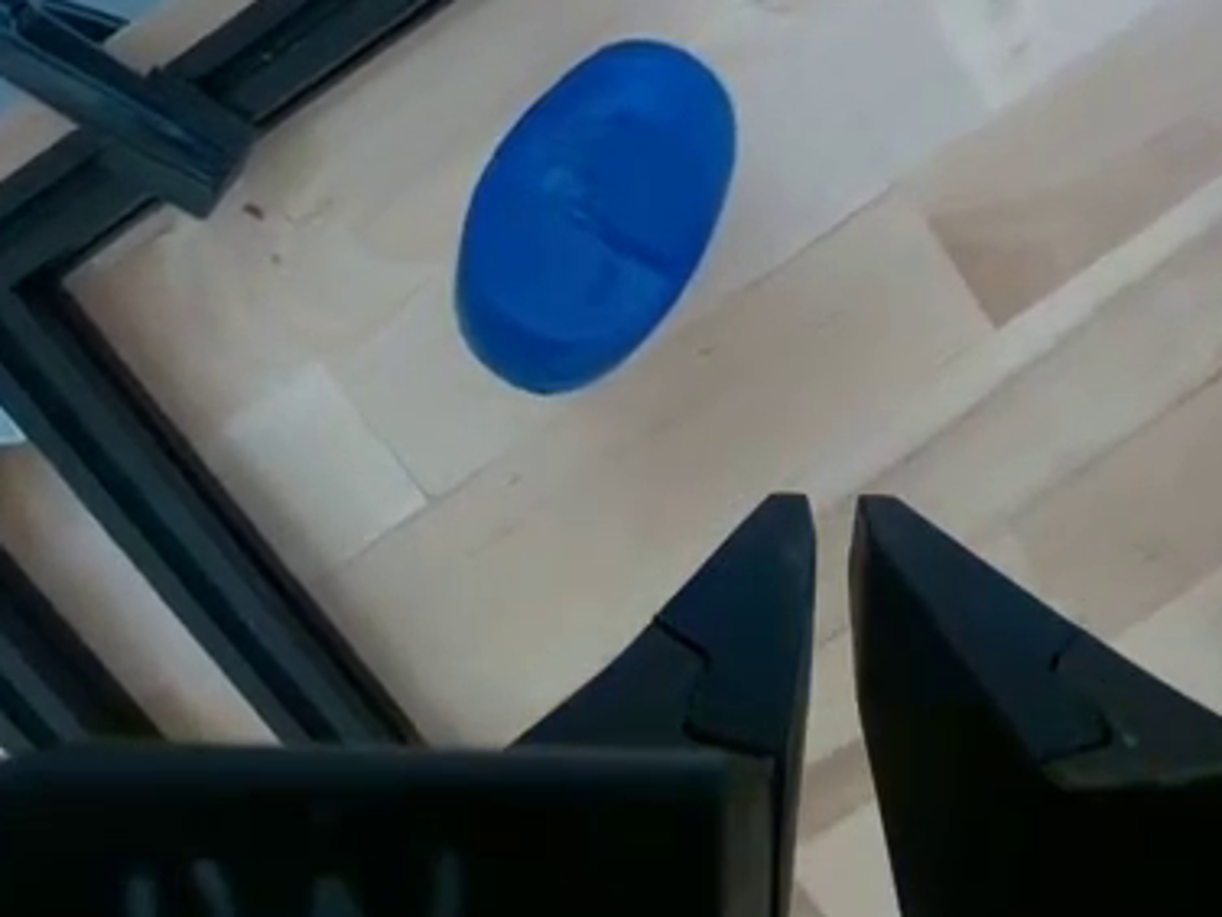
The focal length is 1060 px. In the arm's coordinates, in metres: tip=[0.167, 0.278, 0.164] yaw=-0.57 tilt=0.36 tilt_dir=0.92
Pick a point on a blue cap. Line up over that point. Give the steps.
Blue cap: pixel (602, 190)
Spot straight below the gripper: (759, 439)
Gap right in the picture ≈ -0.032 m
Gap up in the picture ≈ 0.048 m
Picture right, in the arm's axes = (cos(yaw), sin(yaw)) = (cos(-0.57), sin(-0.57)) = (0.842, -0.540)
Picture up, in the arm's axes = (-sin(yaw), cos(yaw)) = (0.540, 0.842)
Move = gap right × picture right + gap up × picture up = -0.032 × (0.842, -0.540) + 0.048 × (0.540, 0.842) = (-0.001, 0.058) m
New position = tip + move = (0.167, 0.278) + (-0.001, 0.058) = (0.166, 0.336) m
Length of the move = √((-0.001)² + 0.058²) = 0.058 m
Lined up before the move (within 0.02 m)? 0.058 ≥ 0.02, so no
